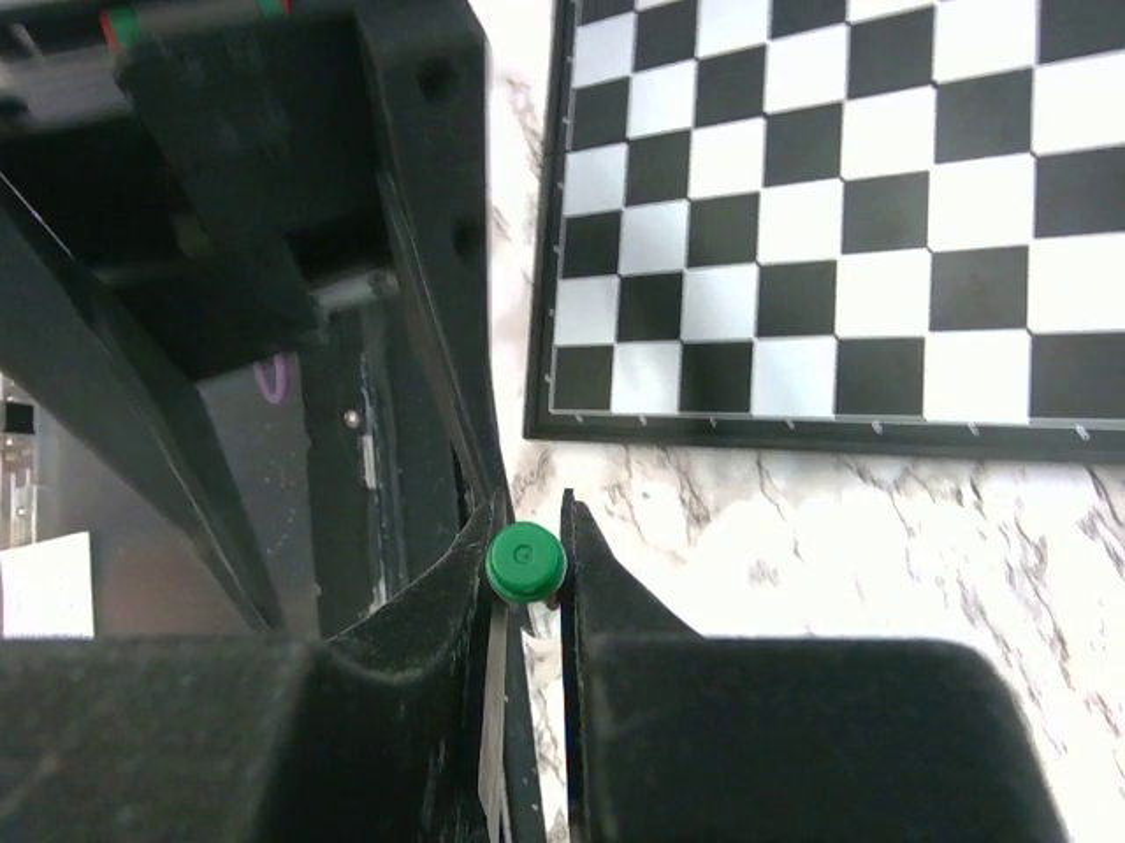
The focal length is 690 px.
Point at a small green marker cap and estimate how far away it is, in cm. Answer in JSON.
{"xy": [524, 562], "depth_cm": 10.3}
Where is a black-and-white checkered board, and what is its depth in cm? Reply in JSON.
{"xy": [837, 215], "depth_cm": 30.4}
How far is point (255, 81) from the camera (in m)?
0.120
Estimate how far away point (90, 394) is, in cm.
12.8
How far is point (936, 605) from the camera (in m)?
0.291
